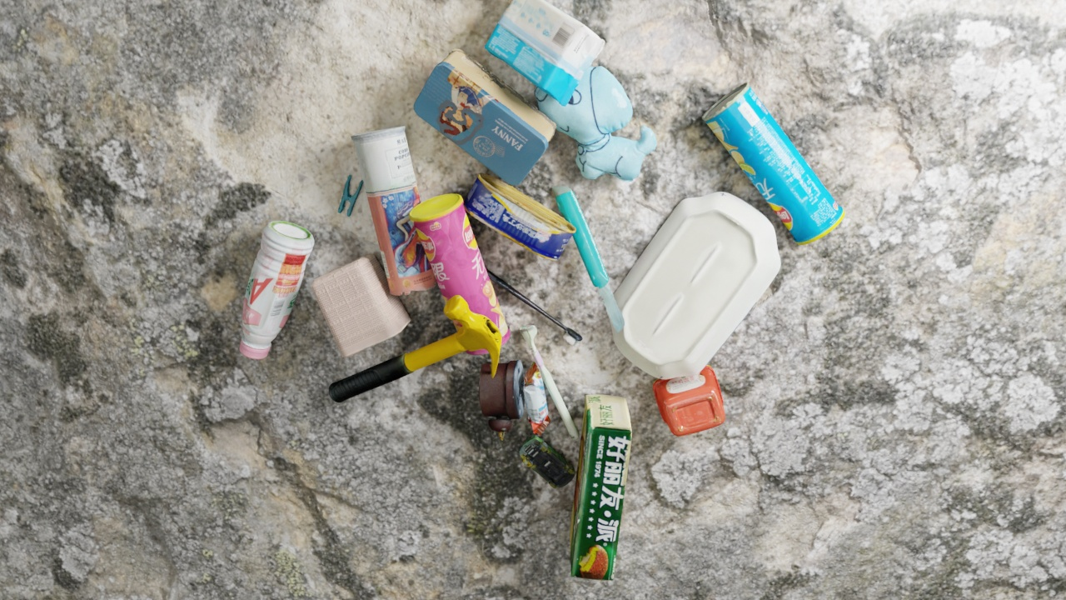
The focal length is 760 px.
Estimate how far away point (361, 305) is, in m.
1.00
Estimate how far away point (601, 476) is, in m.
1.06
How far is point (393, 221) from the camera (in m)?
0.98
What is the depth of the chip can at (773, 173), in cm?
97.3
